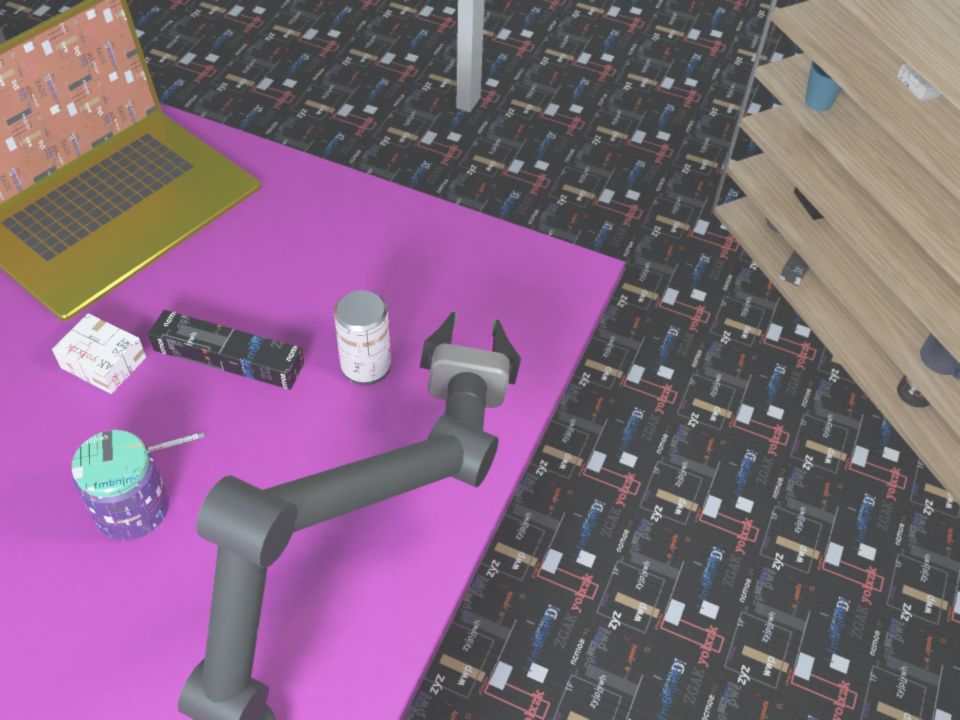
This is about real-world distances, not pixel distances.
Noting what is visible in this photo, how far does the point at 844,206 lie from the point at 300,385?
1232 millimetres

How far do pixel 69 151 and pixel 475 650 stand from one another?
1.035m

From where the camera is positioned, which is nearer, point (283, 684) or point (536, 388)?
point (283, 684)

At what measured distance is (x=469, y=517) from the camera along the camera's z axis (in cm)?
125.6

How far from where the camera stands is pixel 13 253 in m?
1.473

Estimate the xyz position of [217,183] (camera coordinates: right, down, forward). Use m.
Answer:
(-0.394, -0.265, 1.569)

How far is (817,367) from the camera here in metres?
2.174

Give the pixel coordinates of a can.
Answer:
(363, 337)

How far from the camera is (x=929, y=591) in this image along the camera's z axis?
1876 mm

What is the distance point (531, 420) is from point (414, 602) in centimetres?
28.8

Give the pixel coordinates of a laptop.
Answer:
[96, 161]

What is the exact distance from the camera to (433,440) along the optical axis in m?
1.058

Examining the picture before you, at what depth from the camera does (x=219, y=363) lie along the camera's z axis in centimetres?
136.4

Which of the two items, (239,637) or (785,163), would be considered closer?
(239,637)

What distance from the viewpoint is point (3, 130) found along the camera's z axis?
146.5 centimetres

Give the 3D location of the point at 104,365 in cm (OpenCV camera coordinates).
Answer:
(-47.5, 0.7, 132.2)

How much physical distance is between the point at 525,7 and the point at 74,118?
1661mm

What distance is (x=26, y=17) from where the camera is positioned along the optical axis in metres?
2.806

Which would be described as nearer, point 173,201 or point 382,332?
point 382,332
